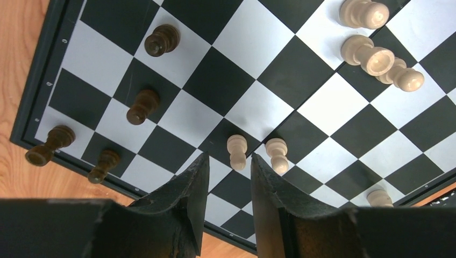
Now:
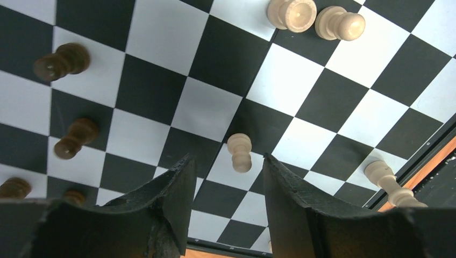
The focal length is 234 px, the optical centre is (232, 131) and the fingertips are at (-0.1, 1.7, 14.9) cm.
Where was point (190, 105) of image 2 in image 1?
[247, 104]
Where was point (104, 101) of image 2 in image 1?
[174, 80]
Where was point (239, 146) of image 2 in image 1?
[279, 149]
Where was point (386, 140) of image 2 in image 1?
[394, 174]
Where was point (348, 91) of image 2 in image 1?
[380, 127]
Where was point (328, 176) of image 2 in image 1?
[337, 193]
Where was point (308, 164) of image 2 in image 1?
[324, 179]
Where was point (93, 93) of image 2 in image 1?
[168, 71]
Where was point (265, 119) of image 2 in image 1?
[305, 132]
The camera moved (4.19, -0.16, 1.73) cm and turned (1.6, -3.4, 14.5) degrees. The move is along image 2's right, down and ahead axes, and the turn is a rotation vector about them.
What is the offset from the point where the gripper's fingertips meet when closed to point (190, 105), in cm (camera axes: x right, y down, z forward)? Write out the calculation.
Match in image 1: (247, 104)
Lens distortion: small
Without the rotation = (247, 104) rotated by (-1.6, 3.4, -14.5) degrees = (254, 106)
Parallax in x = 254 - 190 = 64 px
Pixels from centre = 254 - 232 = 22 px
Depth = (focal length · move right - pixels from centre · move ahead) / parallax = (234 · 4.19 - 22 · 1.73) / 64 = (980.46 - 38.06) / 64 = 942.4 / 64 = 14.7 cm
Right of the camera = (x - centre x) · depth / focal length = (190 - 232) · 14.7 / 234 = -2.6 cm
Down from the camera = (y - centre y) · depth / focal length = (105 - 131) · 14.7 / 234 = -1.6 cm
Offset = (right, down, depth) - fingertips = (-2.6, -1.6, 14.7) - (-0.1, 1.7, 14.9) = (-2.5, -3.3, -0.2) cm
Is that point where the fingertips would close? no
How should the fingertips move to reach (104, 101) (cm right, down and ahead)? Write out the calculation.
Match in image 1: (174, 80)
Lens distortion: small
Without the rotation = (174, 80) rotated by (-1.6, 3.4, -14.5) degrees = (179, 101)
Parallax in x = 179 - 104 = 75 px
Pixels from centre = 179 - 232 = -53 px
Depth = (focal length · move right - pixels from centre · move ahead) / parallax = (234 · 4.19 - (-53) · 1.73) / 75 = (980.46 - (-91.69)) / 75 = 1072.15 / 75 = 14.3 cm
Right of the camera = (x - centre x) · depth / focal length = (104 - 232) · 14.3 / 234 = -7.8 cm
Down from the camera = (y - centre y) · depth / focal length = (101 - 131) · 14.3 / 234 = -1.8 cm
Offset = (right, down, depth) - fingertips = (-7.8, -1.8, 14.3) - (-0.1, 1.7, 14.9) = (-7.7, -3.5, -0.6) cm
Is that point where the fingertips would close? no
